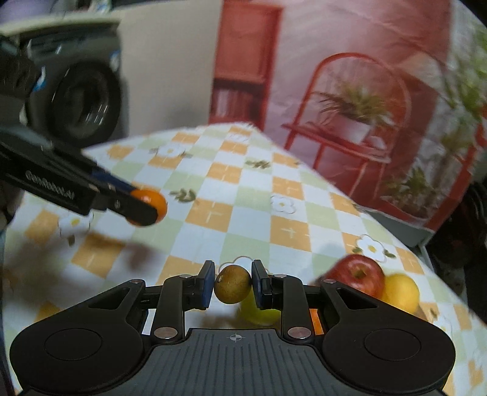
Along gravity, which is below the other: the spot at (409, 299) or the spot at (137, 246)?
the spot at (137, 246)
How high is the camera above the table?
200 mm
